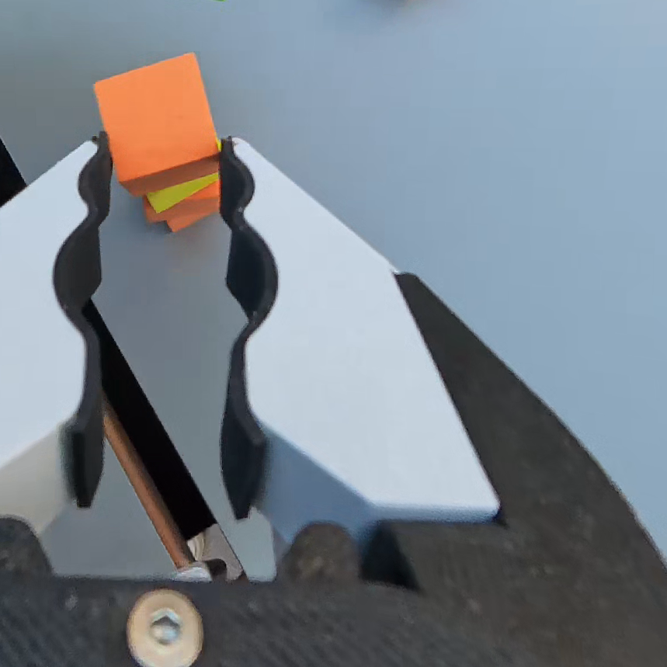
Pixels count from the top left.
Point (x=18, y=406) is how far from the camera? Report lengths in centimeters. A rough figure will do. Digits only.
7
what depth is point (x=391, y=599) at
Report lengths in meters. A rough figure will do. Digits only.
0.06
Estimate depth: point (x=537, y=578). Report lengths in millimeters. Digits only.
70
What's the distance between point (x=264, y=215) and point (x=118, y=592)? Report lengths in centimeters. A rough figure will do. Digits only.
6
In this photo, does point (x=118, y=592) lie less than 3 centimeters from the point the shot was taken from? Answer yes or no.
no
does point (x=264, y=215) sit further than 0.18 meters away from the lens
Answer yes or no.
no
